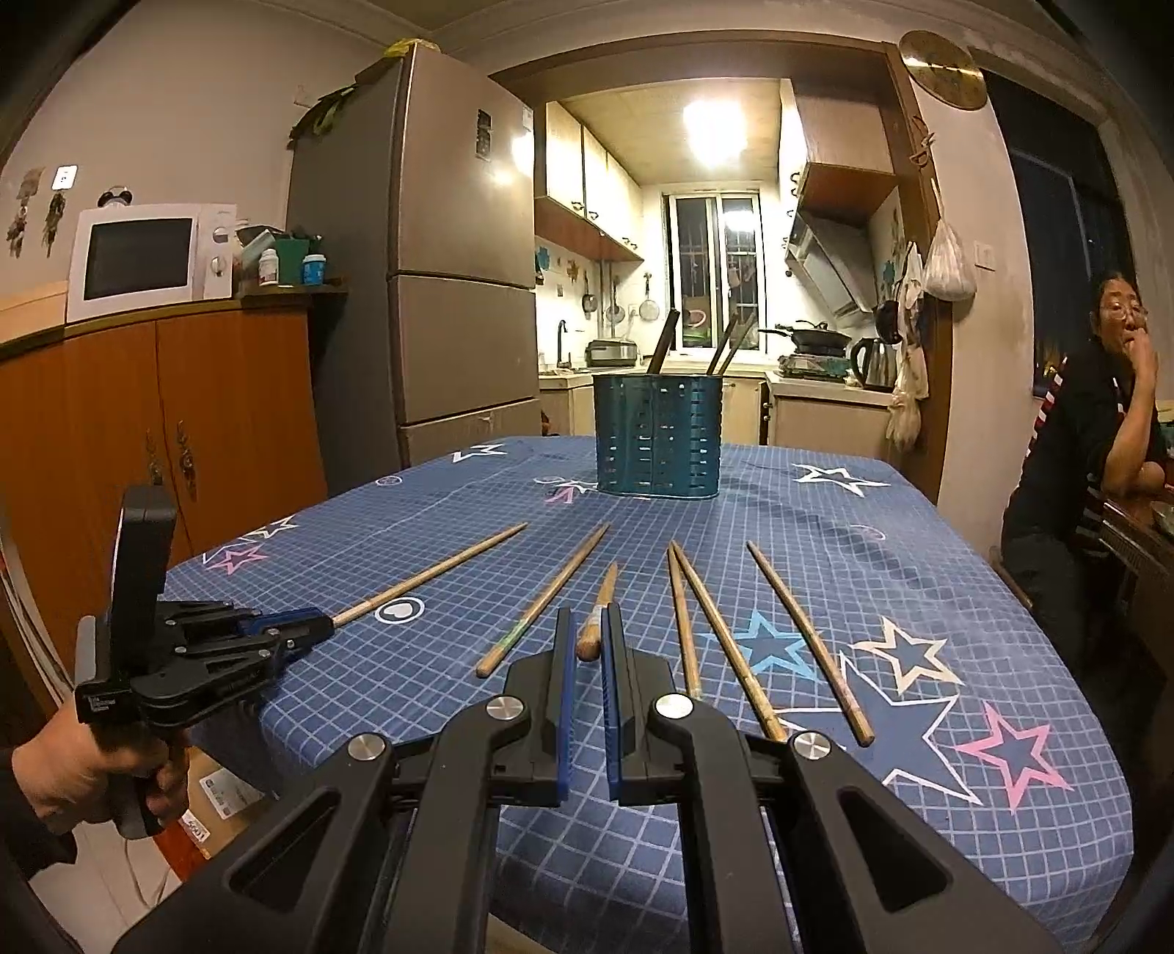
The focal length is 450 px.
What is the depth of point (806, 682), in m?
0.203
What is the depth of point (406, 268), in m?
0.849
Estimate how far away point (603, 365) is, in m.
3.155
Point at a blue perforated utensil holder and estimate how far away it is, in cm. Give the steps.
Position in the image: (658, 425)
Opposite edges: (596, 434), (719, 437)
Size in pixels = sqrt((719 - 596)**2 + (437 - 434)**2) = 123 px
Actual size ~ 14.2 cm
Distance from the camera = focal length * actual size / size in pixels = 450 * 14.2 / 123 = 52.0 cm
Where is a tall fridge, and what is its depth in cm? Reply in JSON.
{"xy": [417, 187], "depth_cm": 80.9}
